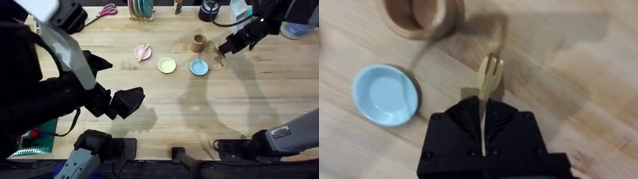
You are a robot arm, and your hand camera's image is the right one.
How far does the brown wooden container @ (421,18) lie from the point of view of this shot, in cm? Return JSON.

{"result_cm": 20.3}

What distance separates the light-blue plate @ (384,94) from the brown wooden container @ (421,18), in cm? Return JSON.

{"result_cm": 10.5}

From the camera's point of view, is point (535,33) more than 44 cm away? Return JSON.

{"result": false}

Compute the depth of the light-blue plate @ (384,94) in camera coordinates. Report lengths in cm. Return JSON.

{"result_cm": 22.8}

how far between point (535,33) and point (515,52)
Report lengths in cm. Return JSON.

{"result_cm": 3.1}

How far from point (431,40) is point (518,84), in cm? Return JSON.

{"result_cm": 11.8}

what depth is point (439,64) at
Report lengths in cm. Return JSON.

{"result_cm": 22.0}

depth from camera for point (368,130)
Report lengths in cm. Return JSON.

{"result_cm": 24.8}

